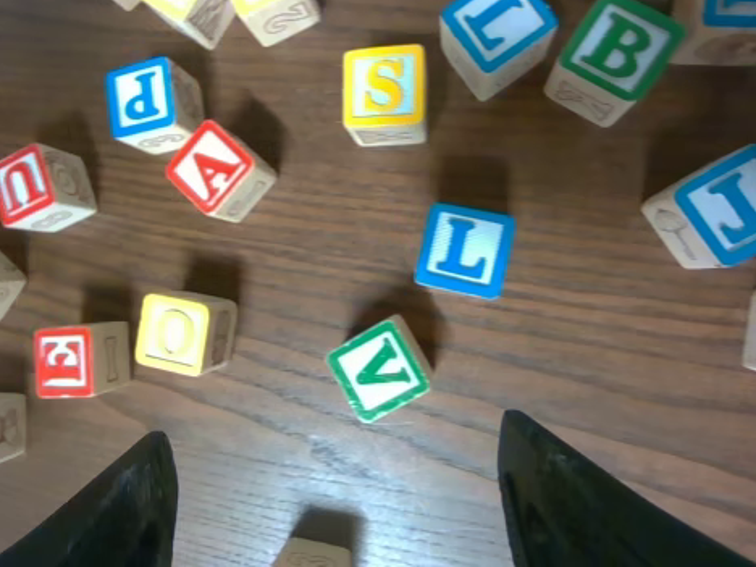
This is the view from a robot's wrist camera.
> How wide must the gripper open to fit around the plain-looking yellow block at [188, 322], in centimetres?
4.0 cm or so.
> I'd like the distance from the camera to the plain-looking yellow block at [188, 322]. Answer in centimetres.
The camera is 21.2 cm from the plain-looking yellow block at [188, 322].
